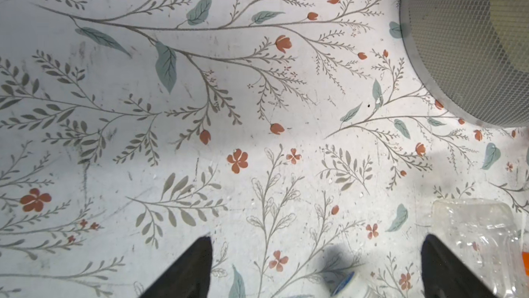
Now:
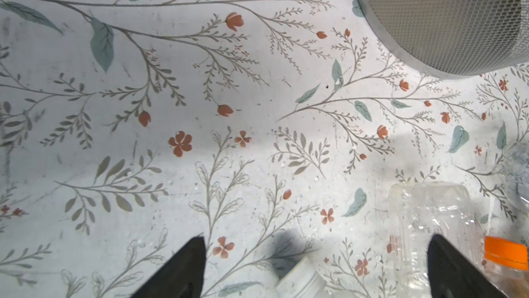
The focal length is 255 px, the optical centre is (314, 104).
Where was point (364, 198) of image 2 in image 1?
[406, 214]
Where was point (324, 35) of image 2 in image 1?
[365, 56]
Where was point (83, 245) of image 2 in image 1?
[152, 258]
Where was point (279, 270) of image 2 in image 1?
[329, 284]
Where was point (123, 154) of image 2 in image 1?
[187, 171]
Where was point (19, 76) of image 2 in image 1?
[93, 97]
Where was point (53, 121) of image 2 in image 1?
[124, 139]
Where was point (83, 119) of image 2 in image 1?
[151, 138]
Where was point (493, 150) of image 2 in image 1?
[524, 167]
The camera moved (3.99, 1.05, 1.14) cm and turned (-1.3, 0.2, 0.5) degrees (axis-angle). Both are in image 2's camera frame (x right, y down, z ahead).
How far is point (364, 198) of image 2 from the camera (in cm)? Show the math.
Same point in image 1: (406, 214)
Lens distortion: small, but non-square pixels can throw off triangulation
Depth: about 22.6 cm
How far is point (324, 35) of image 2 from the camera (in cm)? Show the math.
Same point in image 1: (365, 56)
Lens distortion: small
With the camera's turn undone = (365, 56) rotated by (1.3, -0.2, -0.5) degrees = (364, 50)
Shift in x = 364 - 324 = 40 px
Pixels from centre = 364 - 314 = 50 px
Depth = (focal length * move right - pixels from centre * move ahead) / shift = (255 * 3.99 - 50 * 1.14) / 40 = (1017.45 - 57) / 40 = 960.45 / 40 = 24.0 cm
